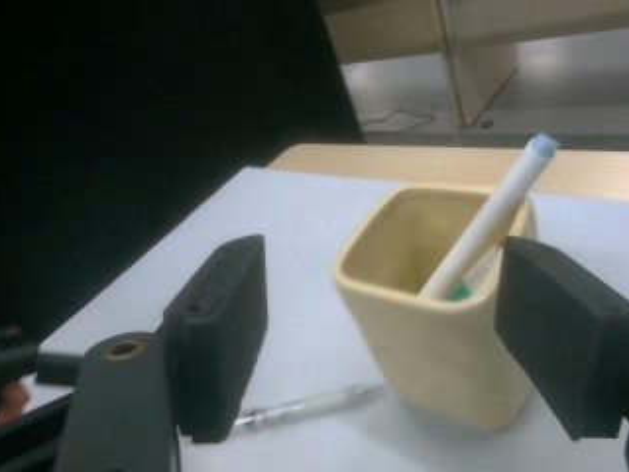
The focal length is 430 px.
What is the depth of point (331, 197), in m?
0.488
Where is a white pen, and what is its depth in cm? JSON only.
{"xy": [354, 396], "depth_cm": 28.0}
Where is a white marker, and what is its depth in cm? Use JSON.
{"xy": [508, 195], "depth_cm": 19.8}
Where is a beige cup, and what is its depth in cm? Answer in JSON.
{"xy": [449, 366], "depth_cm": 19.9}
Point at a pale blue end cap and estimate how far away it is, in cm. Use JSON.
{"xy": [545, 144], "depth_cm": 18.6}
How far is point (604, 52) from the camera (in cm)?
191.0
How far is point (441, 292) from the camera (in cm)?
22.1
